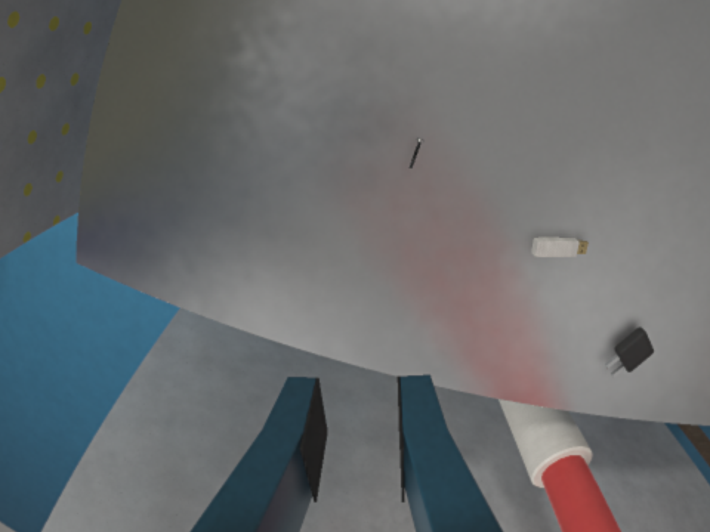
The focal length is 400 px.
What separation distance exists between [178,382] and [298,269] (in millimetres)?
487

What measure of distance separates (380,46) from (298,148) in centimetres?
9.9

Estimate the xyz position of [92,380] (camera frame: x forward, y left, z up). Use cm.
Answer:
(133.0, 105.0, -47.0)

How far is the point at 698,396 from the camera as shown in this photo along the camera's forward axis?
1.395 ft

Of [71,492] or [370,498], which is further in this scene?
[370,498]

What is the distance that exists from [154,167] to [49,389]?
5.707 feet

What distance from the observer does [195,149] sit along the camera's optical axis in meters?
0.294

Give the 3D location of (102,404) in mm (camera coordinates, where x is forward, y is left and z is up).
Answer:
(1384, 1052, -587)

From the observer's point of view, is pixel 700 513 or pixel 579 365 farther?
pixel 700 513

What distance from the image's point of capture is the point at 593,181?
0.298 metres

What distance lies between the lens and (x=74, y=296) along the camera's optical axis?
1.167 m

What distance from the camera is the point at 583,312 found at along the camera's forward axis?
1.161ft

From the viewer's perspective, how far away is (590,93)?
0.874ft

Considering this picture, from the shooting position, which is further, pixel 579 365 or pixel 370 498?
pixel 370 498

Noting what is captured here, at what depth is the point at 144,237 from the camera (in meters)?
0.326

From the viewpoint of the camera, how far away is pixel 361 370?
90.9 cm

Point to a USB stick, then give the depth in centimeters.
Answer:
[558, 247], 31.4 centimeters

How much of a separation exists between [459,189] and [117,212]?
0.297m

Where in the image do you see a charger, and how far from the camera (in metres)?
(632, 352), 0.361 metres
